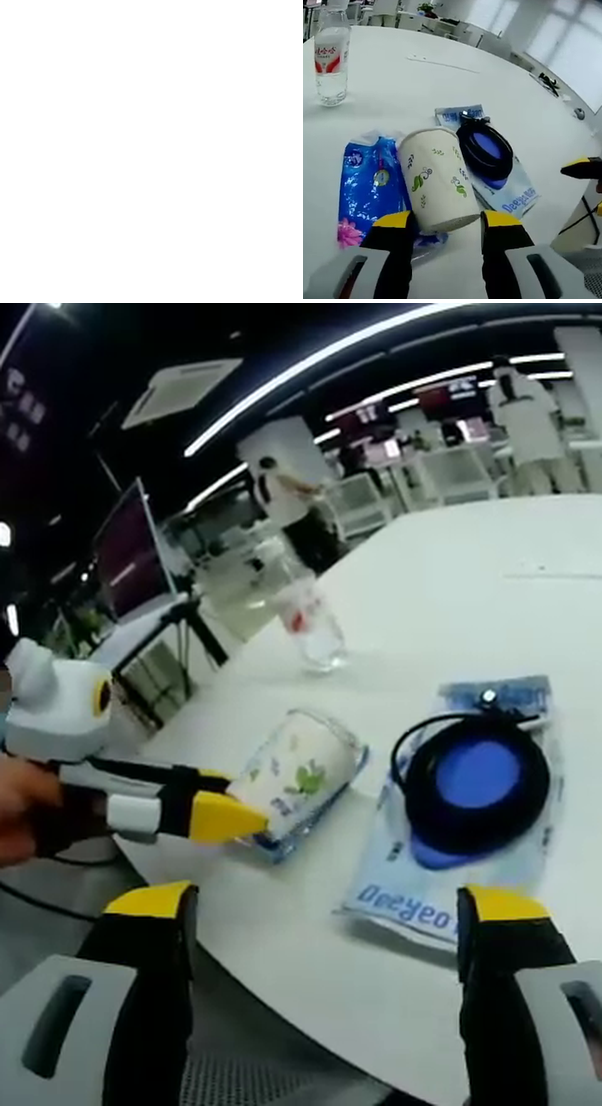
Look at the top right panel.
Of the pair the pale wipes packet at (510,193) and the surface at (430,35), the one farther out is the surface at (430,35).
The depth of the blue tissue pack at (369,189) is 5.6 inches.
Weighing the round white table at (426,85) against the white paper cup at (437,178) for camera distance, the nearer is the white paper cup.
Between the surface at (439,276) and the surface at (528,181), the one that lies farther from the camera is the surface at (528,181).
